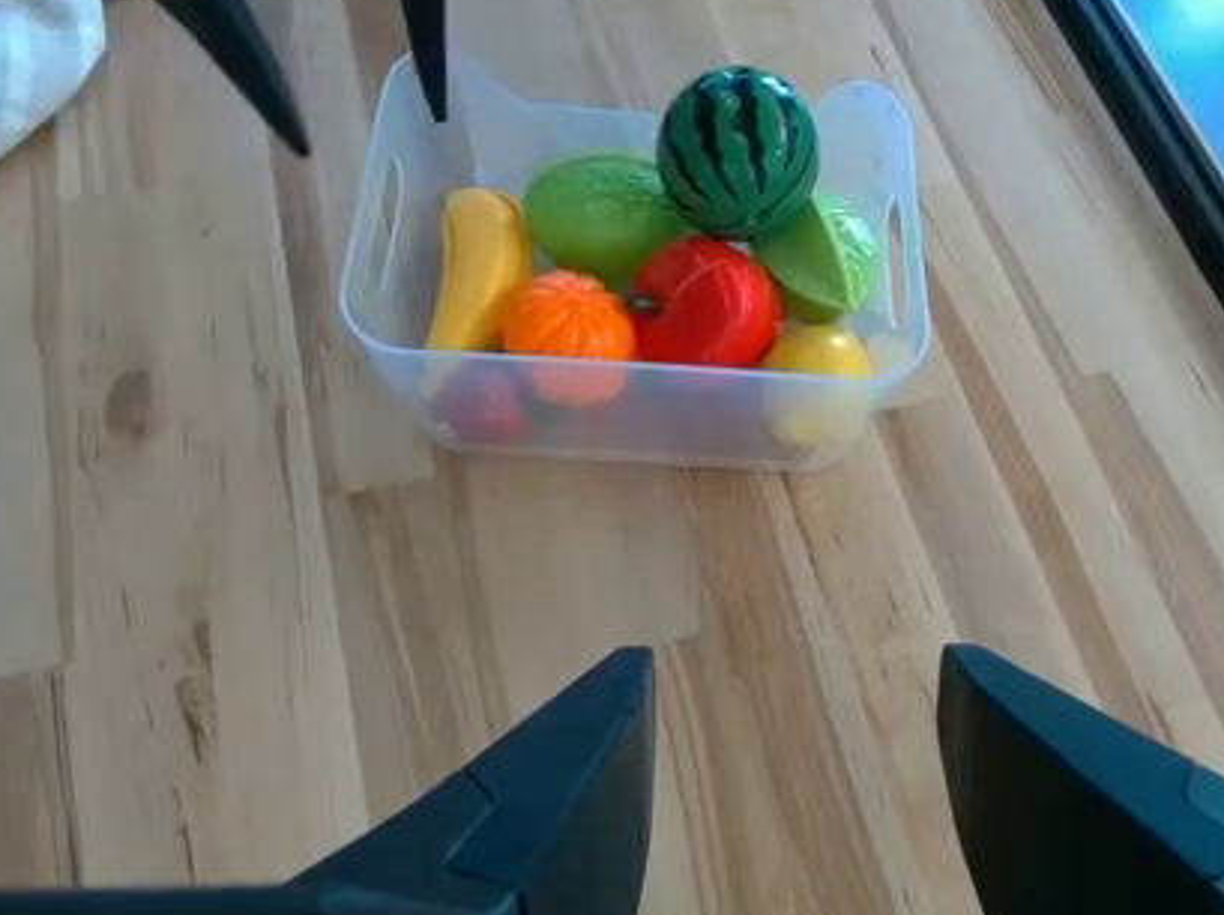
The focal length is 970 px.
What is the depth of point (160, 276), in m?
0.405
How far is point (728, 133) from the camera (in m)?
0.352
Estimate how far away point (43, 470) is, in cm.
36.3
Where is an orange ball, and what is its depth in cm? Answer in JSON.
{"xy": [564, 318], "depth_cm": 36.5}
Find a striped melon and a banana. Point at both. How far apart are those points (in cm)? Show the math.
Striped melon: pixel (737, 127), depth: about 35.2 cm
Banana: pixel (483, 231), depth: about 38.4 cm
Offset across the image: about 10.4 cm
Depth offset = 38.4 - 35.2 = 3.2 cm
Straight-line distance = sqrt(offset across the image^2 + depth offset^2) = sqrt(10.4^2 + 3.2^2) = 10.9 cm
